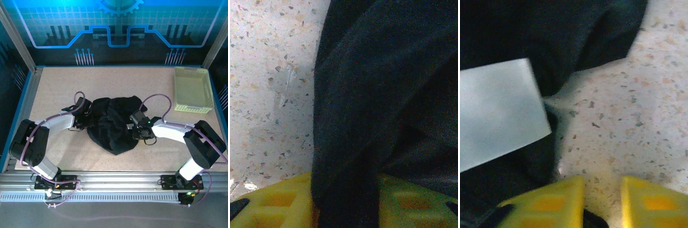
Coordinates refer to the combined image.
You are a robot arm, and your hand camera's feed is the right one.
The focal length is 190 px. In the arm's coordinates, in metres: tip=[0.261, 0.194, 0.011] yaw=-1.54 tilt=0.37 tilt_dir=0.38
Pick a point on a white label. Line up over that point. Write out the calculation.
White label: at (489, 114)
Where the gripper would land: (602, 182)
Error right in the picture: about -0.033 m
Error up in the picture: about 0.039 m
Picture right, in the arm's axes = (cos(yaw), sin(yaw)) = (cos(-1.54), sin(-1.54)) = (0.031, -1.000)
Picture up, in the arm's axes = (-sin(yaw), cos(yaw)) = (1.000, 0.031)
Move = error right * picture right + error up * picture up = -0.033 * (0.031, -1.000) + 0.039 * (1.000, 0.031) = (0.038, 0.034) m
New position = tip + move = (0.261, 0.194) + (0.038, 0.034) = (0.299, 0.228) m
Distance to move = sqrt(0.038^2 + 0.034^2) = 0.051 m
Lined up to begin with (within 0.02 m)? 0.051 >= 0.02, so no
